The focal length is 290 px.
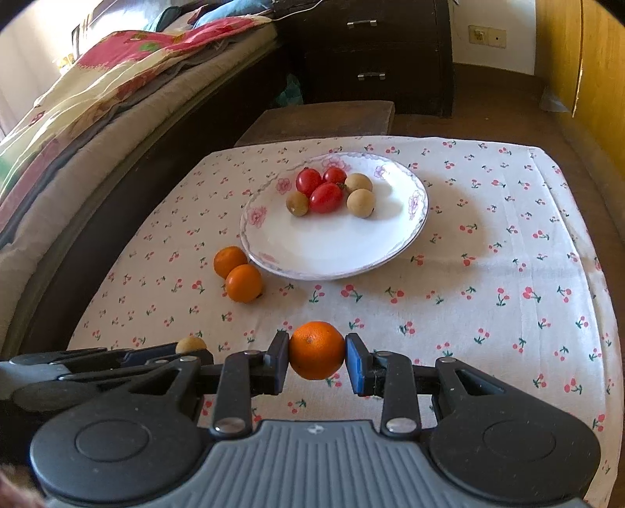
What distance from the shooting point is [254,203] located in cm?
30.1

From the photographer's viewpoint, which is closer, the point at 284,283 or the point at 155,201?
the point at 284,283

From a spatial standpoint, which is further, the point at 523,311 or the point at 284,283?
the point at 284,283

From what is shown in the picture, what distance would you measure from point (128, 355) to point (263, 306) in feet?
0.409

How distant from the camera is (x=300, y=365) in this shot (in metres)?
0.126

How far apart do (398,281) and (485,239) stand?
9.9 centimetres

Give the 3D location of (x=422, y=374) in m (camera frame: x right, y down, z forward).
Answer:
(0.036, 0.034, 0.088)

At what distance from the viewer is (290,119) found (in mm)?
491

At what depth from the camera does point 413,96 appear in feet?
2.672

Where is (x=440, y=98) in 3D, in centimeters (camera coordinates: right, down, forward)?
(41.8, -58.1, 78.7)

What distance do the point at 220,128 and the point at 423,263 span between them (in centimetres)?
55.4

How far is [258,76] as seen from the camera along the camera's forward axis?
0.677m

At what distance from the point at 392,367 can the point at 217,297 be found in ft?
0.723

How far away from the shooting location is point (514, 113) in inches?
32.06

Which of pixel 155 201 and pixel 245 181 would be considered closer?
pixel 245 181

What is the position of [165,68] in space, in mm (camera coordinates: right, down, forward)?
(-298, -401, 414)

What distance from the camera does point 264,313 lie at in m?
0.250

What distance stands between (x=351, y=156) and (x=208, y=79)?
440 mm

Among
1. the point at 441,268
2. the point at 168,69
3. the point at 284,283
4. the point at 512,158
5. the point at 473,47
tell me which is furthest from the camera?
the point at 473,47

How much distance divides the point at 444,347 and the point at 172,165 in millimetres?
514

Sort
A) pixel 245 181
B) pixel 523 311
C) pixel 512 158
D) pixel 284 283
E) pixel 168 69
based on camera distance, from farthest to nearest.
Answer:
pixel 168 69 → pixel 245 181 → pixel 512 158 → pixel 284 283 → pixel 523 311

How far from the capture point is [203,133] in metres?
0.528

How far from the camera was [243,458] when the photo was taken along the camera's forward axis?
0.046 metres
